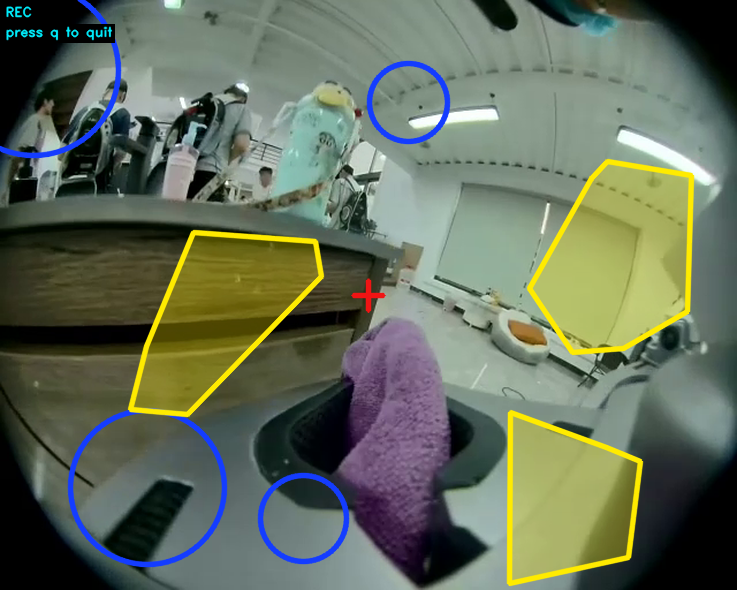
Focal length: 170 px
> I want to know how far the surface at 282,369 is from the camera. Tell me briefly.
Somewhere near 0.131 meters.
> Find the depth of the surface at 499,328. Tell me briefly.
Roughly 2.005 meters from the viewpoint.
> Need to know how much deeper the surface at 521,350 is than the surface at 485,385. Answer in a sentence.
I'd say 0.491 meters.
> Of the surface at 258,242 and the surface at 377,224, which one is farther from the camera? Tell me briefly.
The surface at 377,224, I'd say.
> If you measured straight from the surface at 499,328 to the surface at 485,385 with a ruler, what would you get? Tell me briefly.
approx 1.186 meters
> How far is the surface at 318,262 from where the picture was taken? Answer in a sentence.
I'd say 0.116 meters.
